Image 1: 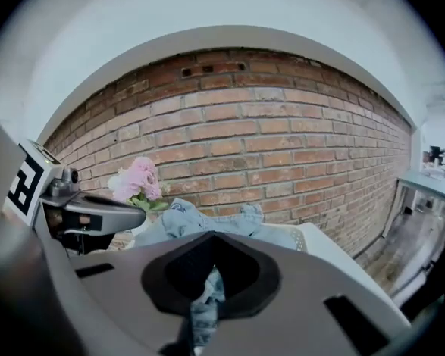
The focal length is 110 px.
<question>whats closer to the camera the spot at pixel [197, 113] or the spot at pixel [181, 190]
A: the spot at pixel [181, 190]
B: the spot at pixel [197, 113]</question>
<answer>B</answer>
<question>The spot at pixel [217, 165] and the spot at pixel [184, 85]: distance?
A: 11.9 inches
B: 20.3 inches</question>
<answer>A</answer>
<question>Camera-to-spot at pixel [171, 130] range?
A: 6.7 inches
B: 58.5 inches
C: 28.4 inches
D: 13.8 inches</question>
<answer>D</answer>
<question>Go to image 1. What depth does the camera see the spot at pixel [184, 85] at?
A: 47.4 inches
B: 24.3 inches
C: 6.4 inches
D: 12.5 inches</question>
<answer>D</answer>
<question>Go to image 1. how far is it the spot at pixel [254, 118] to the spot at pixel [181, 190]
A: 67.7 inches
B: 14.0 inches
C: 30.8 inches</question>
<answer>B</answer>
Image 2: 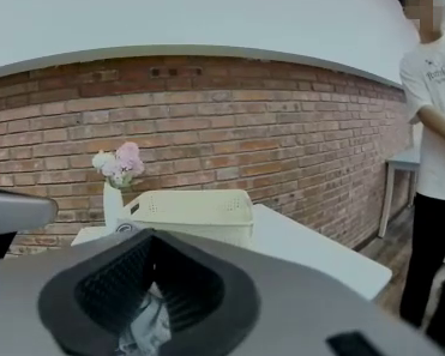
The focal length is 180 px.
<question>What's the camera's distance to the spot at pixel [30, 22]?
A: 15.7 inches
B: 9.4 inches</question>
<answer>B</answer>
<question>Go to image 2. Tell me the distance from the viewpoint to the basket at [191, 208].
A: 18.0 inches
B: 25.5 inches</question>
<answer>B</answer>
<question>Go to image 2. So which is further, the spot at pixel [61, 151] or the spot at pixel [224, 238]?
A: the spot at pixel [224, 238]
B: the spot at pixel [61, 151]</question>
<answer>B</answer>
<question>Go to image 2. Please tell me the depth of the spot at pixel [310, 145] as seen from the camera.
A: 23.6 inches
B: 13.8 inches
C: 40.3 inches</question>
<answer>C</answer>
